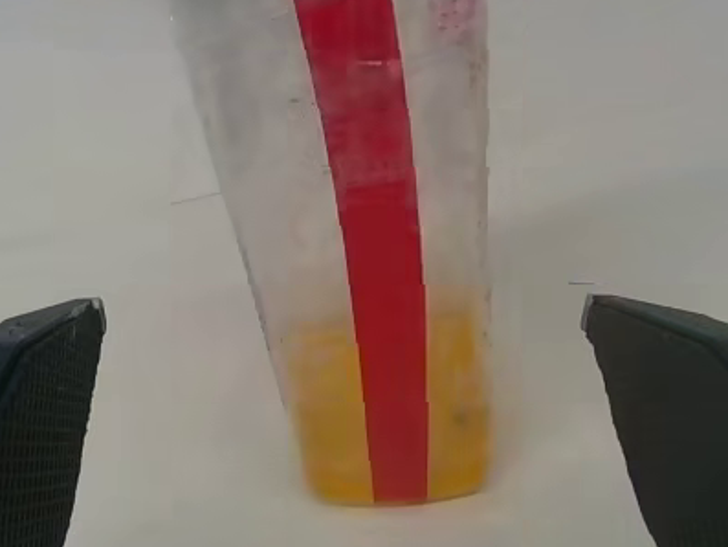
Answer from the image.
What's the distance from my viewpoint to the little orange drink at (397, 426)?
14.5 centimeters.
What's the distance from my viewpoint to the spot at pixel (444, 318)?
13.5 centimeters.
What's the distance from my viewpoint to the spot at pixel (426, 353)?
13.7 centimeters.
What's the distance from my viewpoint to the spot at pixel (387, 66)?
10.6 centimeters.
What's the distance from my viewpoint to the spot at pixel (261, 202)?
12.1 centimeters.
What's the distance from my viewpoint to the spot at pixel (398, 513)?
15.2 centimeters.
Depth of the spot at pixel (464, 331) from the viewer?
13.9 centimeters.
